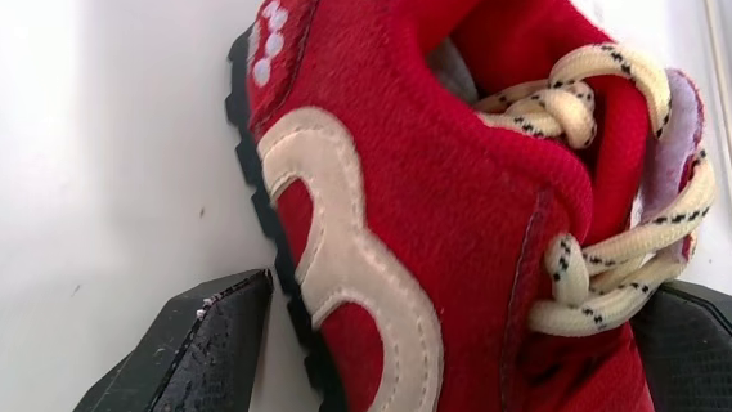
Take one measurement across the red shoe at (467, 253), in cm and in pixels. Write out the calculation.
True size ≈ 7.9 cm
Edges: (279, 253), (690, 253)
Size in the image = 690 - 279 = 411 px
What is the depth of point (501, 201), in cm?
7.4
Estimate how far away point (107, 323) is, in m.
0.09
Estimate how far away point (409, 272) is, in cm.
7.9
